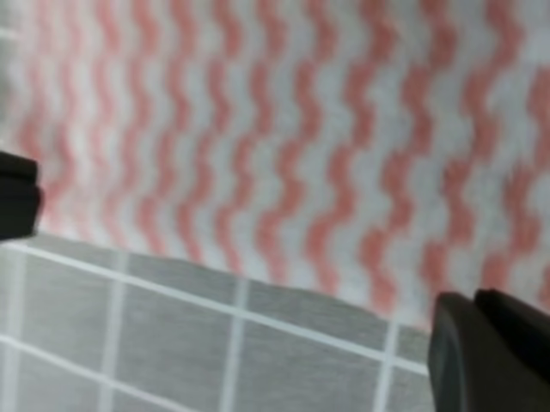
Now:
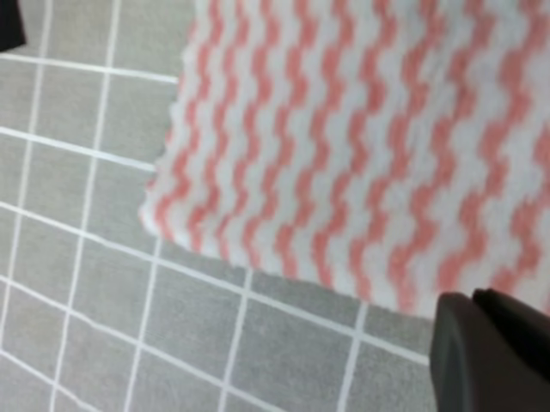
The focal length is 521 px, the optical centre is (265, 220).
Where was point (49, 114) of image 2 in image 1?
out of view
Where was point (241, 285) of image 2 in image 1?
[114, 268]
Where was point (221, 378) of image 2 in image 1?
[100, 371]
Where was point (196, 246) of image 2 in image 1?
[53, 229]
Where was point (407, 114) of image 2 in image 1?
[271, 58]
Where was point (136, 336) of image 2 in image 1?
[5, 333]
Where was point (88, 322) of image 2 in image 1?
out of view
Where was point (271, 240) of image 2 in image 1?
[133, 216]
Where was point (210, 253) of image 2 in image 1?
[69, 236]
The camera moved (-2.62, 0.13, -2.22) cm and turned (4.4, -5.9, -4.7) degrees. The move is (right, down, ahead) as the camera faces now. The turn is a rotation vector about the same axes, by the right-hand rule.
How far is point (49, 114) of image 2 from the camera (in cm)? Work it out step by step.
Match in image 1: out of view, so can't triangulate
Depth by eye ≈ 26.2 cm
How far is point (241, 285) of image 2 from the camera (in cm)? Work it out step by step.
Match in image 1: (114, 268)
Lens distortion: small
Without the rotation = (114, 268) rotated by (-4.4, 5.9, 4.7) degrees = (165, 297)
Shift in x = 165 - 241 = -76 px
Pixels from centre = 165 - 265 = -100 px
Depth = (focal length · move right - pixels from centre · move ahead) / shift = (521 · (-2.62) - (-100) · (-2.22)) / (-76) = (-1365.02 - 222) / (-76) = -1587.02 / (-76) = 20.9 cm
